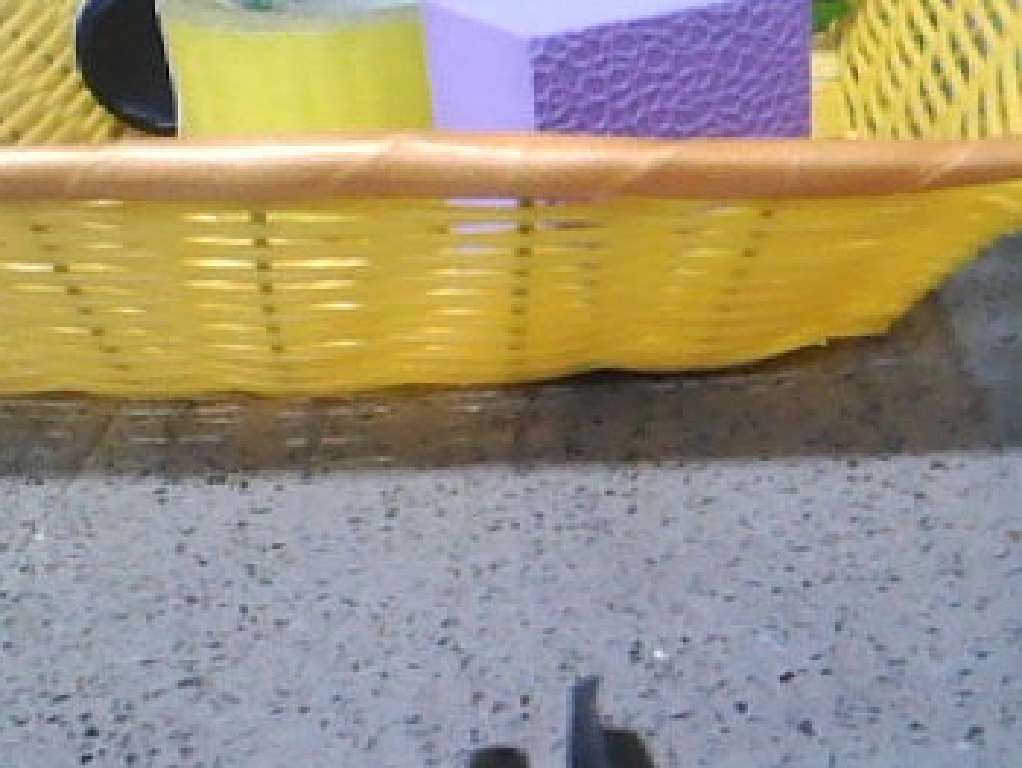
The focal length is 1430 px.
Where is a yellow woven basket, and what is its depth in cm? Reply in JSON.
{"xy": [372, 273], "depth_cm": 26.3}
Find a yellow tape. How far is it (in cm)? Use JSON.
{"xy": [313, 51], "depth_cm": 32.2}
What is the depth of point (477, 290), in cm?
26.8
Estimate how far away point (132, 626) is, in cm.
24.2
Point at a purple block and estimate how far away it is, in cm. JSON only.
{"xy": [617, 54], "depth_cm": 26.4}
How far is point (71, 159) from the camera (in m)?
0.243
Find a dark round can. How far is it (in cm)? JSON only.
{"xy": [129, 54], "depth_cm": 41.1}
